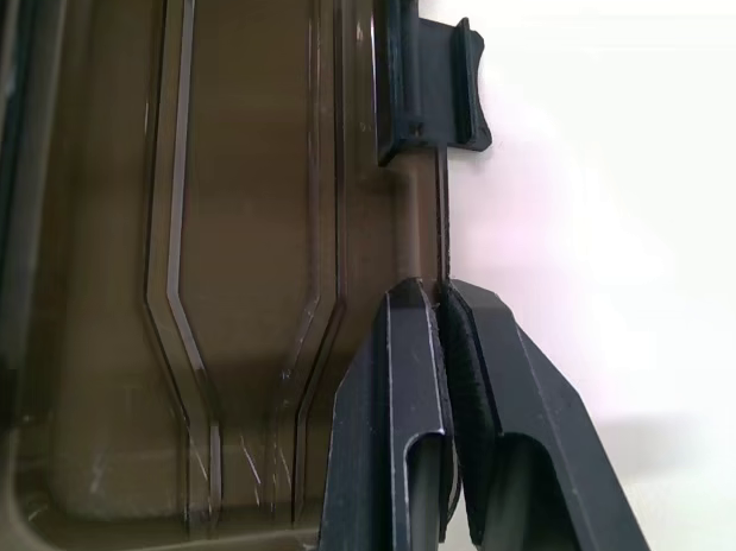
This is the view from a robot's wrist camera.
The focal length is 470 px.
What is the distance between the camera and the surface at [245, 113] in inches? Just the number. 4.1
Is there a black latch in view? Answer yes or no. yes
